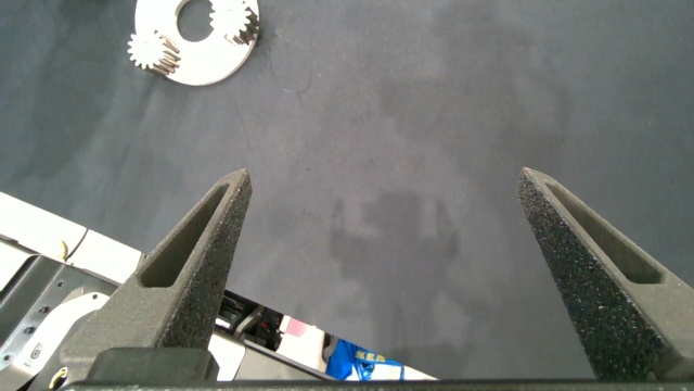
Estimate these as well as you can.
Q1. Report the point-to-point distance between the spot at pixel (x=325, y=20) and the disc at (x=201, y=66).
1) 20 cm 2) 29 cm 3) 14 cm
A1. 3

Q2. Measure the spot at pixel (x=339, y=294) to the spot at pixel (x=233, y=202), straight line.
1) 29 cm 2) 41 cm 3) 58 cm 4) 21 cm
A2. 1

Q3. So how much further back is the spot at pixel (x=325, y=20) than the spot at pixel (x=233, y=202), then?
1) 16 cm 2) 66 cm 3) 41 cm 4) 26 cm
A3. 4

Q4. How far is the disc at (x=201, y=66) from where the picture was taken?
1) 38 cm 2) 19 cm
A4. 1

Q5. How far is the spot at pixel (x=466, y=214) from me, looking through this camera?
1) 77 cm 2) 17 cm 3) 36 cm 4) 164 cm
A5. 3

